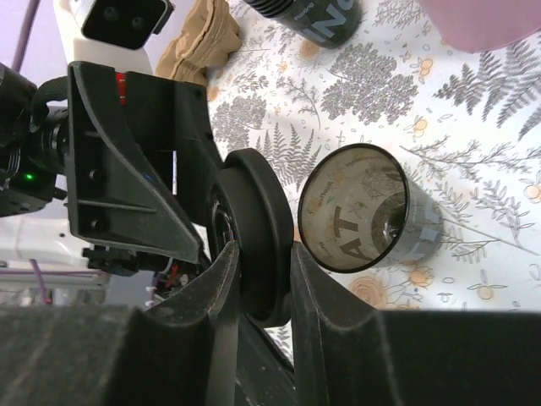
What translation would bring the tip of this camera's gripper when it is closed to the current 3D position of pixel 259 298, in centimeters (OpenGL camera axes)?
(-0.3, -2.1, 0.3)

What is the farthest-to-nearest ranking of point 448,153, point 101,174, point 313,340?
point 448,153 > point 101,174 > point 313,340

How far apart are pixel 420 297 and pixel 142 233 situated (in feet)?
0.713

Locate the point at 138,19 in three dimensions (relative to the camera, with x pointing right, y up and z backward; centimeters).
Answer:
(-8.3, 11.7, -20.5)

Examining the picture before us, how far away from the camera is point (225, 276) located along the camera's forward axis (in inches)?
4.05

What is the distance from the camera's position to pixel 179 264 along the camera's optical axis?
562mm

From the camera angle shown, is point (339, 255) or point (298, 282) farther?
point (339, 255)

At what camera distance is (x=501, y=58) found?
0.850ft

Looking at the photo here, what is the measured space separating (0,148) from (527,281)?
387mm

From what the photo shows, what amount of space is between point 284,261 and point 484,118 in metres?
0.222

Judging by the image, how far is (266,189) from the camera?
14.1 cm

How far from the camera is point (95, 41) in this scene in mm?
200

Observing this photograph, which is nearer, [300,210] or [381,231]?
[300,210]

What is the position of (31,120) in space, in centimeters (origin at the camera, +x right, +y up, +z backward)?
(-16.7, 6.0, -22.9)

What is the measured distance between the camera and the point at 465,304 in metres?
0.242

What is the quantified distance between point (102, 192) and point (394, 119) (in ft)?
0.864

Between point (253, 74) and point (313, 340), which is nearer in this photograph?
point (313, 340)

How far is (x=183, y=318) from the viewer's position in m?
0.070

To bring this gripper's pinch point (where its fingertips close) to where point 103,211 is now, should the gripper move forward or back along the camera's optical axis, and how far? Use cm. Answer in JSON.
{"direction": "forward", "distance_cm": 4.7}

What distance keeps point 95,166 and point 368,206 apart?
0.714 feet

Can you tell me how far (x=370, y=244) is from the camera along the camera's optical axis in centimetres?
29.3

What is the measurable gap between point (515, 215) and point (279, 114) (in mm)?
306

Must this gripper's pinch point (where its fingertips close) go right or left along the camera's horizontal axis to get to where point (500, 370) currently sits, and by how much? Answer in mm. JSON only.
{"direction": "right", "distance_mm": 23}

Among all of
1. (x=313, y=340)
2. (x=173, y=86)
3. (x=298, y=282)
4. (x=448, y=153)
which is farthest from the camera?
(x=448, y=153)

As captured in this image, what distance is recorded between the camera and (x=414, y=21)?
1.070 feet

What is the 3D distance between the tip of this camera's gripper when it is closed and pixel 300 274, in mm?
46

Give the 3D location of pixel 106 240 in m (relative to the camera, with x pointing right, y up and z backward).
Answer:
(-0.092, -0.019, -0.186)
